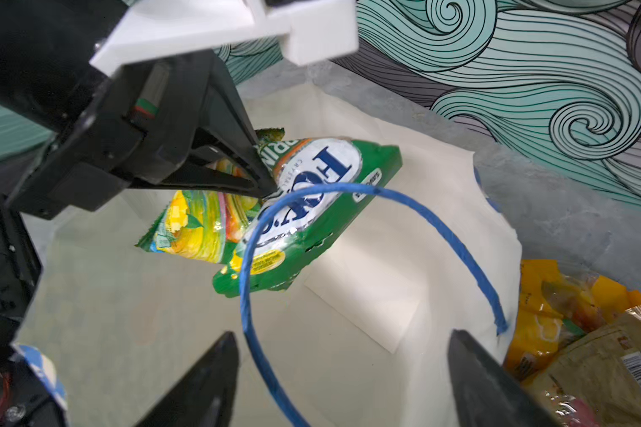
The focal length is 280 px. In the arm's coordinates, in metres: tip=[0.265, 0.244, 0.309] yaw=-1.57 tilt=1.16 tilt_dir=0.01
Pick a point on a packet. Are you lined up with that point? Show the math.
Packet: pixel (315, 161)
Where the gripper would land, going straight down: (343, 412)
Offset right in the image: about -0.014 m
Offset up in the image: about 0.094 m
Image right, in the arm's axes = (cos(yaw), sin(yaw)) = (cos(-1.57), sin(-1.57)) = (0.001, -1.000)
Image up, in the arm's axes = (-sin(yaw), cos(yaw)) = (1.000, 0.001)
Move = offset right * image right + offset up * image up = -0.014 * (0.001, -1.000) + 0.094 * (1.000, 0.001) = (0.094, 0.014) m
New position = tip + move = (0.265, 0.244) + (0.094, 0.014) = (0.359, 0.258) m
Length of the move = sqrt(0.094^2 + 0.014^2) = 0.095 m
Lined up (within 0.02 m)? 0.095 >= 0.02, so no
